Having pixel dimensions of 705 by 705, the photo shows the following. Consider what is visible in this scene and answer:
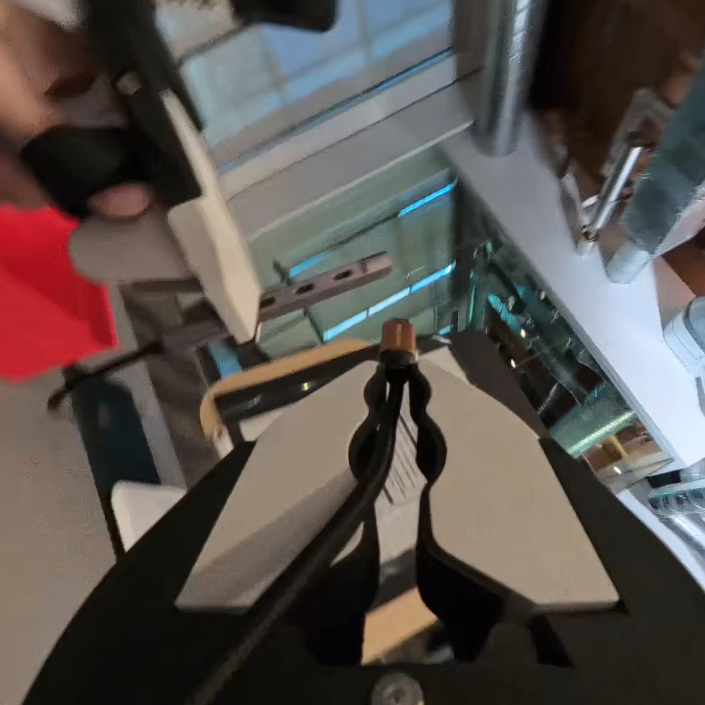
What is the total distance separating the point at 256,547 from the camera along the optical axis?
0.237 feet

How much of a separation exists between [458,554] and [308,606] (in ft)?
0.080

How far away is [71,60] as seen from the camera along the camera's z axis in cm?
18.9

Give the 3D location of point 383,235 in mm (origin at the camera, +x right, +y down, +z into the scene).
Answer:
(384, -1230, 4951)

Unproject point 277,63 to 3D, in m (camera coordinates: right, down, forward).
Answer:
(-0.438, -1.807, 3.085)

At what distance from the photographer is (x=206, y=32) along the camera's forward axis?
279.8cm

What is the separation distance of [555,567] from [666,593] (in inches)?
0.62

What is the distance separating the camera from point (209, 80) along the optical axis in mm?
3008

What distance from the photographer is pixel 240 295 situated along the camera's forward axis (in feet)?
0.614

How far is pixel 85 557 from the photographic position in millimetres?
429

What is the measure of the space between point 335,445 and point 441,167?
160.52 inches

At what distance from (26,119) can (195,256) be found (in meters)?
0.066

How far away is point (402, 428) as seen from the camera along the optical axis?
0.526m

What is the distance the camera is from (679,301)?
8.920ft

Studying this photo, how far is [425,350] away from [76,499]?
1.365 ft

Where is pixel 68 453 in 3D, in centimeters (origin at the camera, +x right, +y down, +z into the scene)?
(-28.7, 10.9, 48.8)

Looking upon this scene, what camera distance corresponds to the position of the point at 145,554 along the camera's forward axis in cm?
7.3
